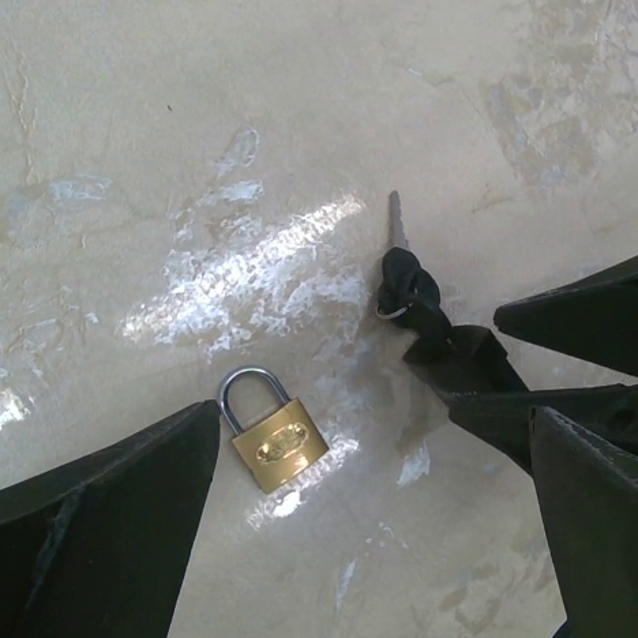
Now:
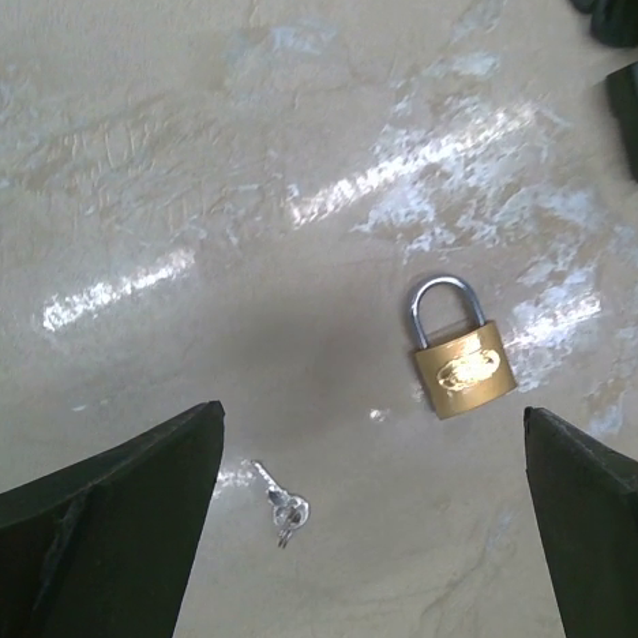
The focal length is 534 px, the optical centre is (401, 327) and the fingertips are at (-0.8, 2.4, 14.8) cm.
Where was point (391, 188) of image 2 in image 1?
[185, 302]
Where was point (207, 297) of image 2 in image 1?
[16, 432]
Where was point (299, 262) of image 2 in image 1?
[107, 381]
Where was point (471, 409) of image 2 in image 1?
[291, 478]
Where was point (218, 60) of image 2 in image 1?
out of view
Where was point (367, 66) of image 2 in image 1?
[145, 204]
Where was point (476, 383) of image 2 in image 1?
[291, 455]
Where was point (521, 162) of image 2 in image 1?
[296, 263]
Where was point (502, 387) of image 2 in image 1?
[315, 453]
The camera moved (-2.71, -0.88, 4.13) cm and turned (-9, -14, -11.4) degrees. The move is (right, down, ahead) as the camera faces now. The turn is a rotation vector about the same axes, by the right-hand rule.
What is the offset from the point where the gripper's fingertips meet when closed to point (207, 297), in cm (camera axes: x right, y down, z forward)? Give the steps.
Same point in image 1: (16, 432)
Lens distortion: small, but the parallax is too slight for a reliable depth
Depth ≈ 21.0 cm
Right of the camera = (x - centre x) × depth / focal length = (207 - 401) × 21.0 / 534 = -7.6 cm
Down from the camera = (y - centre y) × depth / focal length = (297 - 327) × 21.0 / 534 = -1.2 cm
From the fingertips = (right, down, depth) - fingertips = (-7.6, -1.2, 21.0) - (-0.8, 2.4, 14.8) = (-6.8, -3.6, 6.2) cm
Is that point where the fingertips would close? no
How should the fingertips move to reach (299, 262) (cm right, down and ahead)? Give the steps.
Same point in image 1: (107, 381)
Lens distortion: small, but the parallax is too slight for a reliable depth
Depth ≈ 21.5 cm
Right of the camera = (x - centre x) × depth / focal length = (299 - 401) × 21.5 / 534 = -4.1 cm
Down from the camera = (y - centre y) × depth / focal length = (262 - 327) × 21.5 / 534 = -2.6 cm
From the fingertips = (right, down, depth) - fingertips = (-4.1, -2.6, 21.5) - (-0.8, 2.4, 14.8) = (-3.3, -5.0, 6.7) cm
Is that point where the fingertips would close? no
